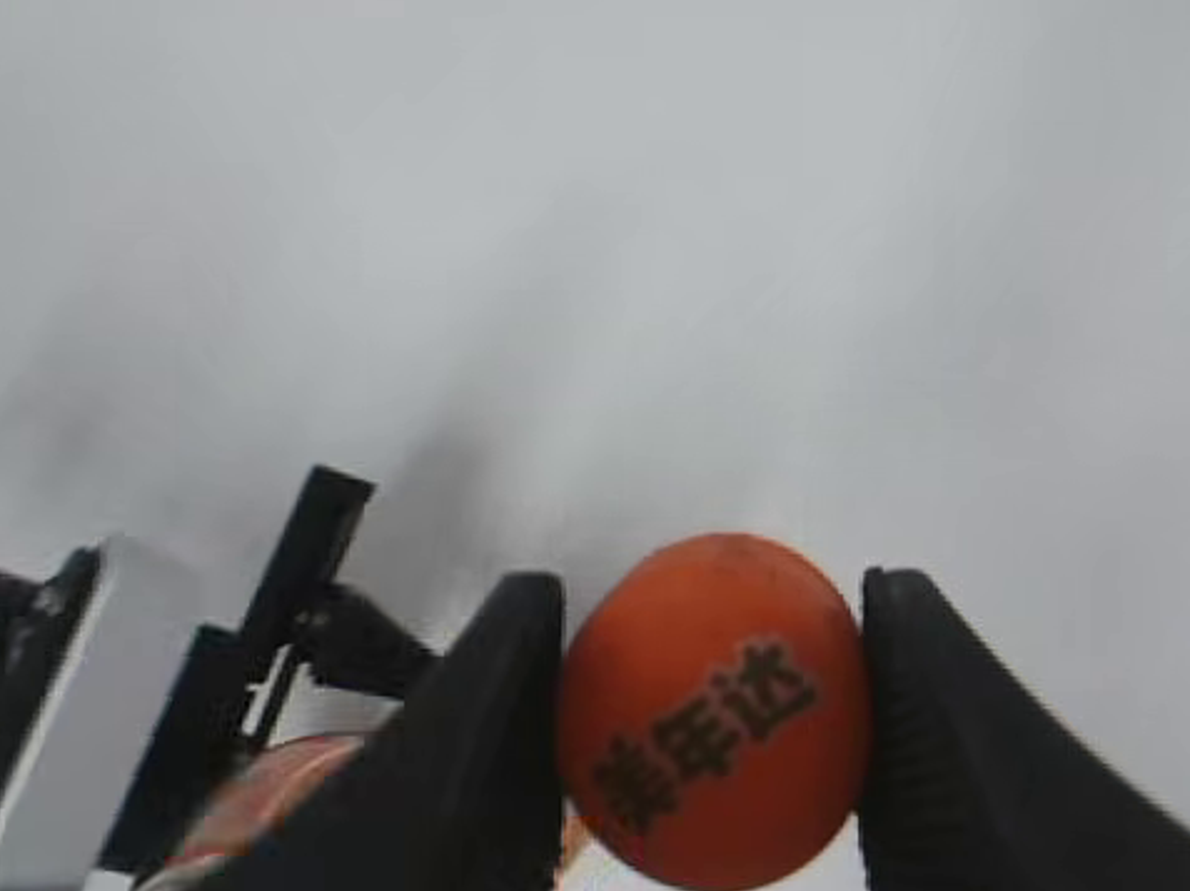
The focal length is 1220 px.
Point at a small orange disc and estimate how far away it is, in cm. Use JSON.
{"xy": [714, 725], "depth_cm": 10.4}
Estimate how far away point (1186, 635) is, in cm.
41.2
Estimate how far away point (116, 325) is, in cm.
46.3
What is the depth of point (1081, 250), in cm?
43.6
